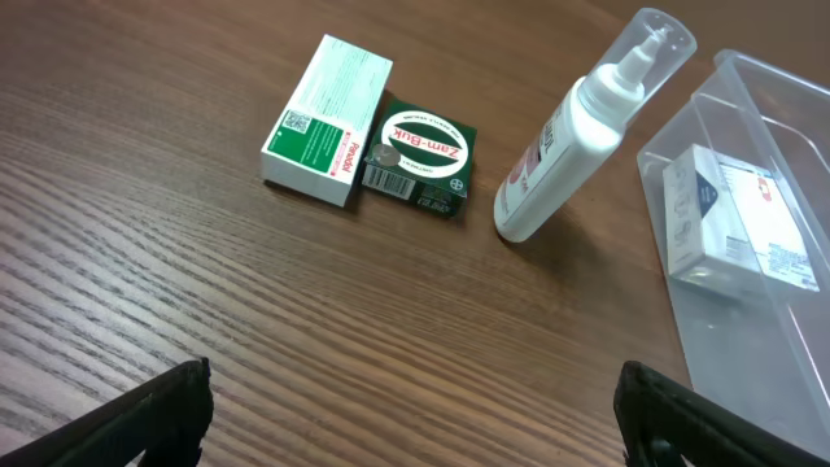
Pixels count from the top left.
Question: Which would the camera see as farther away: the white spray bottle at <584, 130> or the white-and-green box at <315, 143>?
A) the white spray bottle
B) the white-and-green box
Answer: B)

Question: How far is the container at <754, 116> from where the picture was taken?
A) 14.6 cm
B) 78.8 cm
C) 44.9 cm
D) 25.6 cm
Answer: D)

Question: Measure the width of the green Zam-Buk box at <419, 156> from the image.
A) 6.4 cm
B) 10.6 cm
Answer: A)

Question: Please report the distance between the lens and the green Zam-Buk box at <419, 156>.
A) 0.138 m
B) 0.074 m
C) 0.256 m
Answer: C)

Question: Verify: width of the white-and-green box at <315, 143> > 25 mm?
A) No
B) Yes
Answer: B)

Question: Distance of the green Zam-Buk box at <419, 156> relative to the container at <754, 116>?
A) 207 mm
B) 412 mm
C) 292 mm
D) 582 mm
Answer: A)

